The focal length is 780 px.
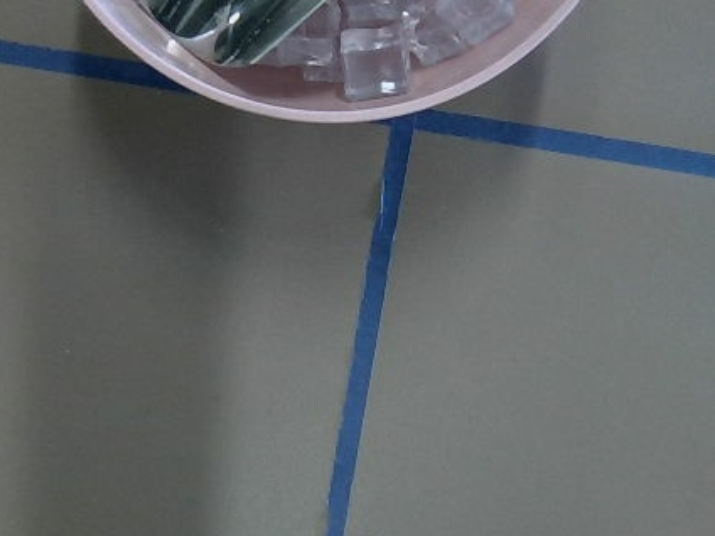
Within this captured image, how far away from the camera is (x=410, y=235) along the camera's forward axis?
0.353 m

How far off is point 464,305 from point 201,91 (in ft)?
0.540

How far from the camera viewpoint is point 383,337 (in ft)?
1.171

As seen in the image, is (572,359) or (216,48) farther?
(572,359)

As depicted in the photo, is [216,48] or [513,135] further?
[513,135]

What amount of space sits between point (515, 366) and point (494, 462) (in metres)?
0.046

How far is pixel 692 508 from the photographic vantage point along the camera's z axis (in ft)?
1.212

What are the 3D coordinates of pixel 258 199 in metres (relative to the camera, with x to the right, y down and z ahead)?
(-0.044, -0.031, 0.349)

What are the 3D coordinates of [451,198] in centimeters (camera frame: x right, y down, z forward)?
(4.2, -3.1, 35.3)

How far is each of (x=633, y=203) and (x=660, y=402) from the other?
9.2cm

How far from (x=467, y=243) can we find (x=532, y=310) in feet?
0.140

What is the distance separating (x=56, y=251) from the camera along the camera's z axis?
347mm

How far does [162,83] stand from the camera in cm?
34.3

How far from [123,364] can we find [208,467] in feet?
0.202

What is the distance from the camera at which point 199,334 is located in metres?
0.353

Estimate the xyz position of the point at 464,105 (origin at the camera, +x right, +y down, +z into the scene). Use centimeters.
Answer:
(4.7, -7.2, 34.9)

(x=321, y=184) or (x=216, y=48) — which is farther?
(x=321, y=184)

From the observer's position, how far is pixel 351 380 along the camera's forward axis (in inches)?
14.09

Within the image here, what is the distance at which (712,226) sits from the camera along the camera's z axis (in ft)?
1.177

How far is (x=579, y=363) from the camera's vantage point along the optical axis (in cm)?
36.2

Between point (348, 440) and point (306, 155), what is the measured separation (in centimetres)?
13.2
